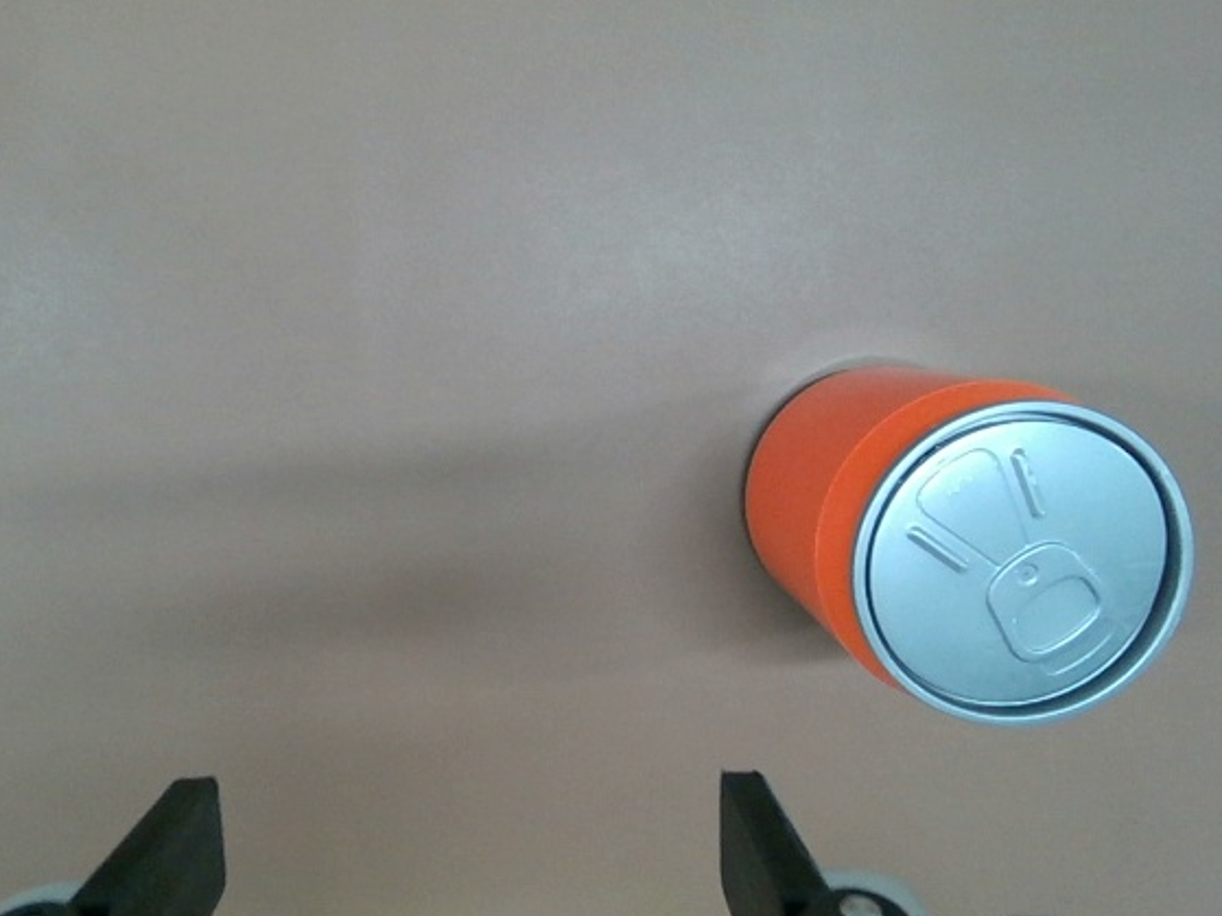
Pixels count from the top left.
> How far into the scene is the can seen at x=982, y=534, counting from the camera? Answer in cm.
Roughly 41.3 cm.
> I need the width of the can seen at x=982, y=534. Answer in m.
Roughly 0.162 m.
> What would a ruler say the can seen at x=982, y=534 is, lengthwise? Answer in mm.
Roughly 255 mm.
